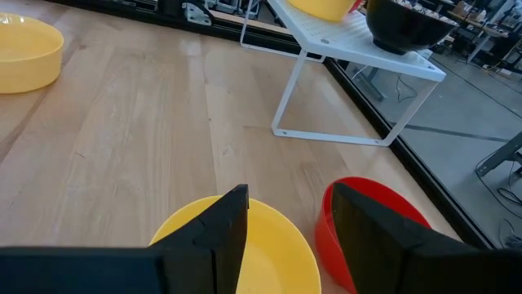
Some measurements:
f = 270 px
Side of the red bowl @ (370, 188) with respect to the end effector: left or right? right
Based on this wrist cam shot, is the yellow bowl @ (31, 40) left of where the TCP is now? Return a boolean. true
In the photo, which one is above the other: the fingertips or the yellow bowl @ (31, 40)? the yellow bowl @ (31, 40)
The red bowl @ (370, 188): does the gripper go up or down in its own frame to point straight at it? down
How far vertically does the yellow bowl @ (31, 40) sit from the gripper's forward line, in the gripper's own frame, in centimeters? 6.6 centimetres up
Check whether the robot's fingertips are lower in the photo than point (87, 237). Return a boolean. false
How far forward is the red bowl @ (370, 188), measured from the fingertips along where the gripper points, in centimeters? 15.8 centimetres
